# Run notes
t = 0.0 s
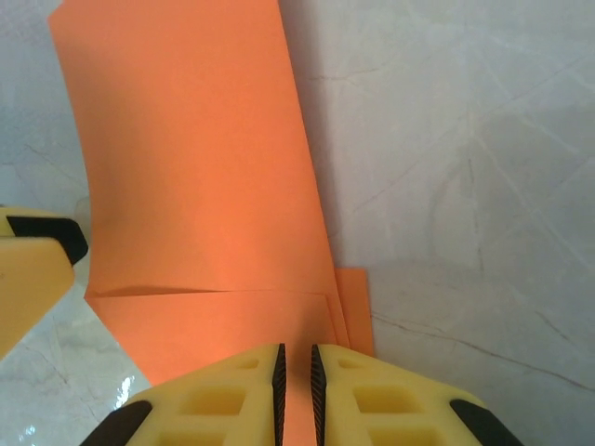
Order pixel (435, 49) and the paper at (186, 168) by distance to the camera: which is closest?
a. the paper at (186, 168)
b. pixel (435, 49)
b
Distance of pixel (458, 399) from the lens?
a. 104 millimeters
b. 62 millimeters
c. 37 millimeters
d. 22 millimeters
b
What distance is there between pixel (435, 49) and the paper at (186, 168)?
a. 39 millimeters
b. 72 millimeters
b
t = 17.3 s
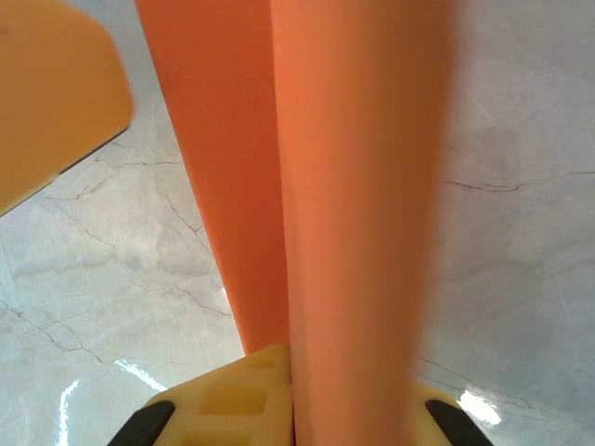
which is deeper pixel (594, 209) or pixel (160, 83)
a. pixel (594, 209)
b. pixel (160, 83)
b
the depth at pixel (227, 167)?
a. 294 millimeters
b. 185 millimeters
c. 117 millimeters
c
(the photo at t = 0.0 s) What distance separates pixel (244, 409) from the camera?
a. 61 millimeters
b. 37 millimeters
a
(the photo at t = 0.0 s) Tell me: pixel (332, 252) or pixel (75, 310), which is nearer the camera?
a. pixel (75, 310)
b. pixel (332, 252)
b
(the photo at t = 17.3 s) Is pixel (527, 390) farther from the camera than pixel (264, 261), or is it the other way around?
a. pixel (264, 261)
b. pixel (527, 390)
a
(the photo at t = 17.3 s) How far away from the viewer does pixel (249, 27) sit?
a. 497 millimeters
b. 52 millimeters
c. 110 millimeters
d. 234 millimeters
c
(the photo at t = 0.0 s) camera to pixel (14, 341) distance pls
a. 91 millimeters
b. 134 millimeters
a
